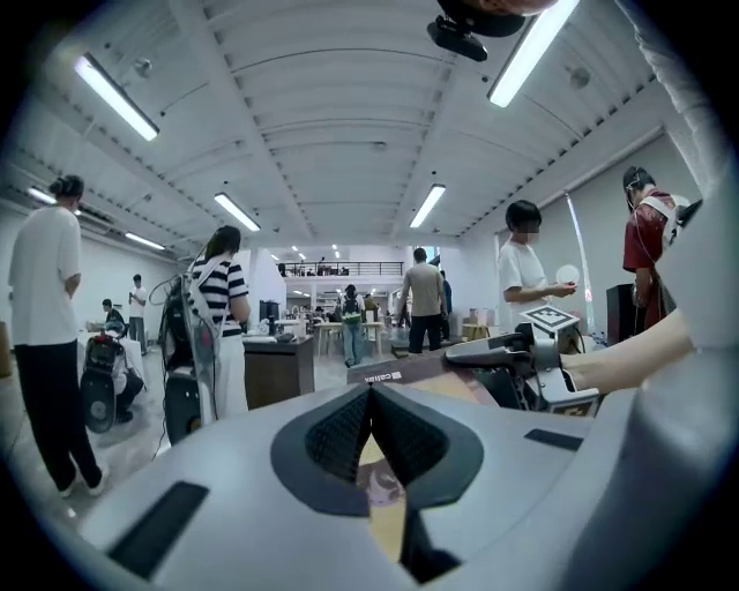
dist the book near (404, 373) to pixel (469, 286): 4.4 m
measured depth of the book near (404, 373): 0.2 m
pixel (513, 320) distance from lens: 0.9 m
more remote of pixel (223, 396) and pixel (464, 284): pixel (464, 284)
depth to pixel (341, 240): 4.0 m
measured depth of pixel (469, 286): 3.9 m
